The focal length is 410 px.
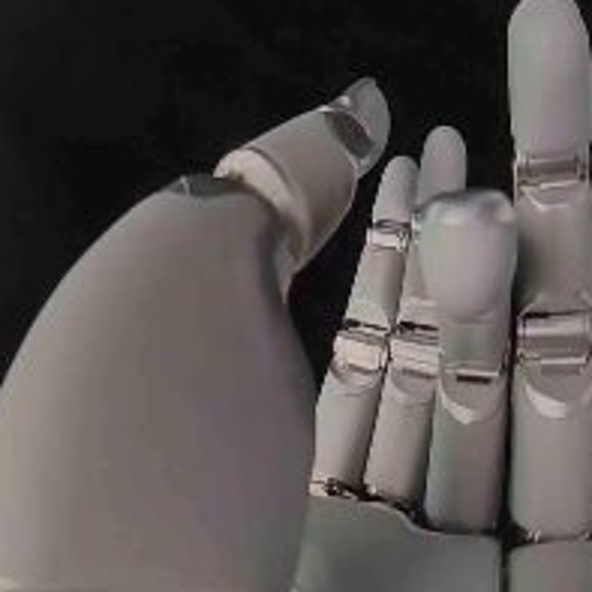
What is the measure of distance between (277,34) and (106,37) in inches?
13.67

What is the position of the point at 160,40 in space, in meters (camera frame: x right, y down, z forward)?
(-0.246, -0.371, 0.667)

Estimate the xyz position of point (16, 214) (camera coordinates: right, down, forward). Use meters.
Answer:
(-0.528, -0.115, 0.664)

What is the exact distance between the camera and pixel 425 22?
0.606 metres

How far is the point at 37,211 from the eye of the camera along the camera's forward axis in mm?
658

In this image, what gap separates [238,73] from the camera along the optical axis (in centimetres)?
63.7

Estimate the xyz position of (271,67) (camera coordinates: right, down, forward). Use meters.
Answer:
(-0.038, -0.299, 0.631)

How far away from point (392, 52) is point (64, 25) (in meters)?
0.670

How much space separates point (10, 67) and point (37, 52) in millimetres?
81

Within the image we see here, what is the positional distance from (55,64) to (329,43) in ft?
1.817

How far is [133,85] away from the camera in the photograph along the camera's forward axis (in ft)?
2.172

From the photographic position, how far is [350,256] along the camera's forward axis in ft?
1.907

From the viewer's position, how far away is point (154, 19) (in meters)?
0.675

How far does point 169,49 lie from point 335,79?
302 mm

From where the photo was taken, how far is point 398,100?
59.8 centimetres

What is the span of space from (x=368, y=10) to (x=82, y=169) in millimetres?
544

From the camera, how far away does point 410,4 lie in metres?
0.612

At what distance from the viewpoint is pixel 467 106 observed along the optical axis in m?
0.581
